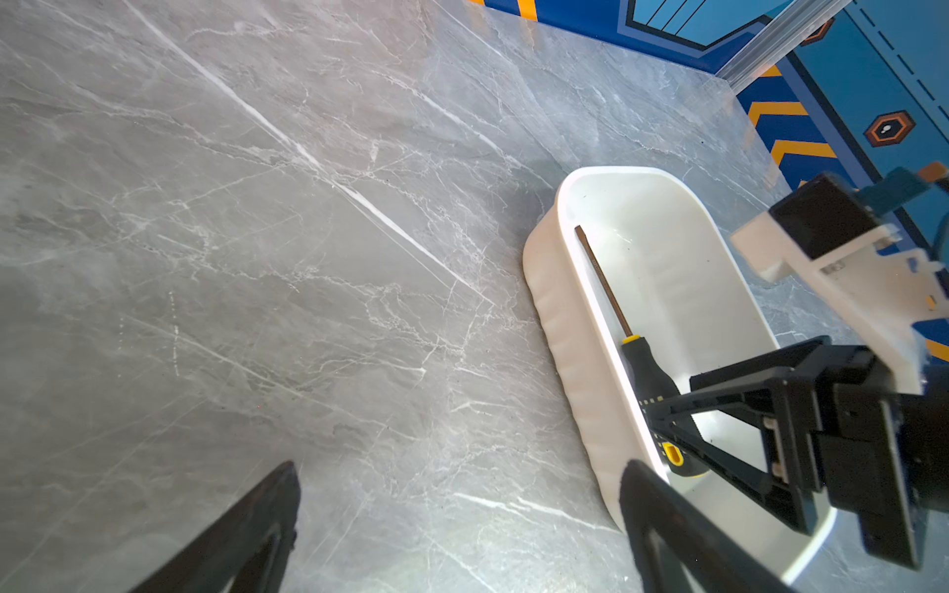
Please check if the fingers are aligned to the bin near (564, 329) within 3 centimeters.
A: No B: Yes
A
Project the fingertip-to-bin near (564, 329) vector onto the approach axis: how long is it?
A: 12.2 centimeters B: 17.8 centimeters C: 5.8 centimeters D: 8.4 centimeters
A
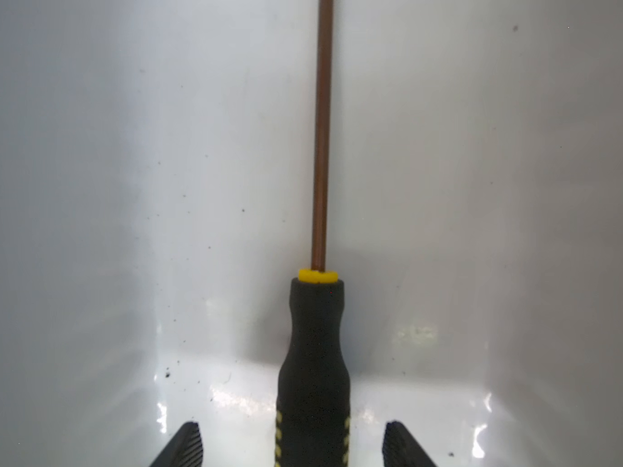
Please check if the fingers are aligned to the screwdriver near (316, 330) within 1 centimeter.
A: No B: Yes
A
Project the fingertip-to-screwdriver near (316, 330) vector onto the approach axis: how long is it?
1.9 centimeters
